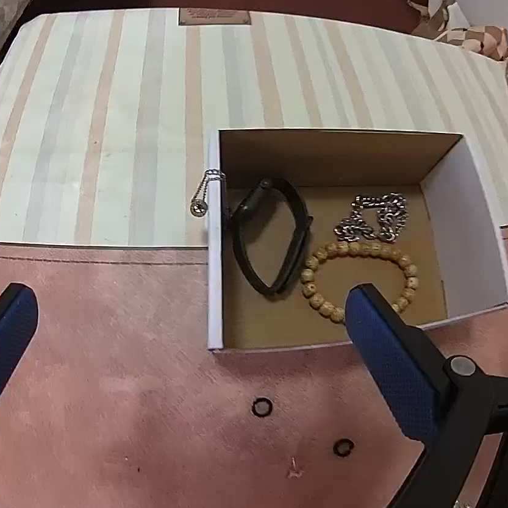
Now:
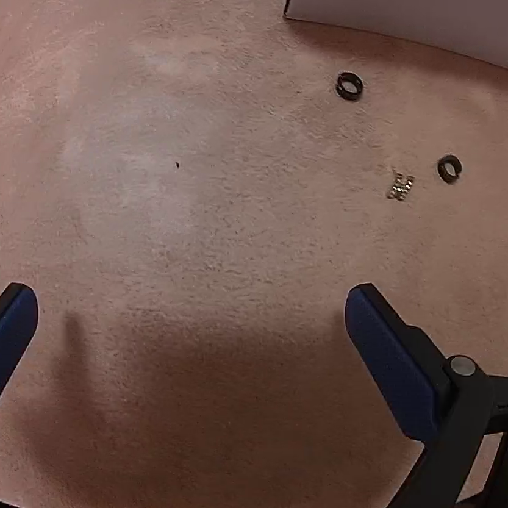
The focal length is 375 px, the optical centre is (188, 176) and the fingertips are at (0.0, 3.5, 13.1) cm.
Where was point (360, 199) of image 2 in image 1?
[266, 482]
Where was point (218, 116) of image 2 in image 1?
[163, 439]
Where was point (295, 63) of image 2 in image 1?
[220, 393]
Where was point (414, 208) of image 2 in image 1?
[309, 480]
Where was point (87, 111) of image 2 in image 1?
[74, 434]
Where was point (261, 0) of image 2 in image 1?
[194, 336]
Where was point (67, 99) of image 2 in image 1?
[59, 423]
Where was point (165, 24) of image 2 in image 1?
[119, 364]
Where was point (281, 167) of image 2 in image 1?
[208, 471]
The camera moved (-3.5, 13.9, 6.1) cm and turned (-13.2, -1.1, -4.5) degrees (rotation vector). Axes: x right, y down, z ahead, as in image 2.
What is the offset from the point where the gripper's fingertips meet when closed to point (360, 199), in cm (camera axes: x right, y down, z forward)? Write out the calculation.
In image 1: (266, 482)
Lens distortion: too large to triangulate
Depth by eye ~ 14.7 cm
Right of the camera ~ 7.3 cm
Down from the camera ~ 1.0 cm
From the fingertips = (right, down, depth) - fingertips = (7.3, 1.0, 14.7) - (0.0, 3.5, 13.1) = (7.3, -2.5, 1.6) cm
Is that point where the fingertips would close? no
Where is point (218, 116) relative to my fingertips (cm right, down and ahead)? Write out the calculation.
In image 1: (163, 439)
Lens distortion: too large to triangulate
Depth by eye ~ 15.9 cm
Right of the camera = (x - centre x) * depth / focal length = (218 - 188) * 15.9 / 375 = 1.3 cm
Down from the camera = (y - centre y) * depth / focal length = (116 - 176) * 15.9 / 375 = -2.5 cm
From the fingertips = (right, down, depth) - fingertips = (1.3, -2.5, 15.9) - (0.0, 3.5, 13.1) = (1.3, -6.0, 2.8) cm
Is that point where the fingertips would close? no
